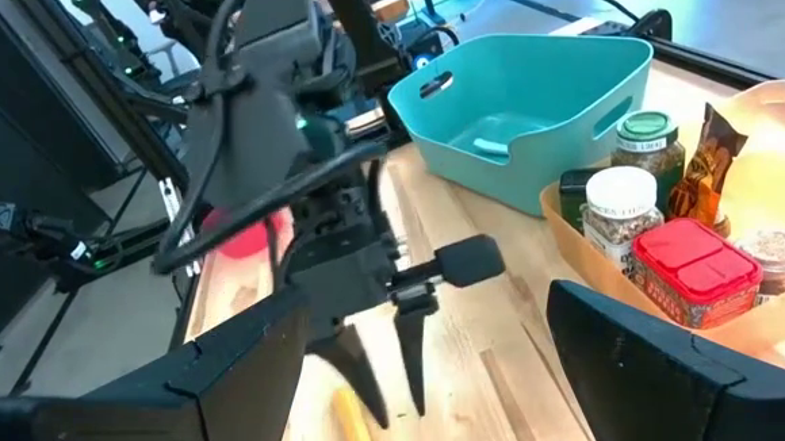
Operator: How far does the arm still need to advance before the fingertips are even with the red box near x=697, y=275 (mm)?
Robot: 143 mm
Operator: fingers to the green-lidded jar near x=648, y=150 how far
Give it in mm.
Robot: 313 mm
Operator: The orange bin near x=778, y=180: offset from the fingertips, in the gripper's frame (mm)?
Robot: Right by 337 mm / down by 41 mm / forward by 292 mm
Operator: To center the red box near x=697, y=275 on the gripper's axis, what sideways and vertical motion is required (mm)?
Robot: Right by 173 mm / down by 63 mm
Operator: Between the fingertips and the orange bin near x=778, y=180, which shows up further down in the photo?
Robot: The fingertips
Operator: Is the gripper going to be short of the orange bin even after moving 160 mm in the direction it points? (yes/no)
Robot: Yes
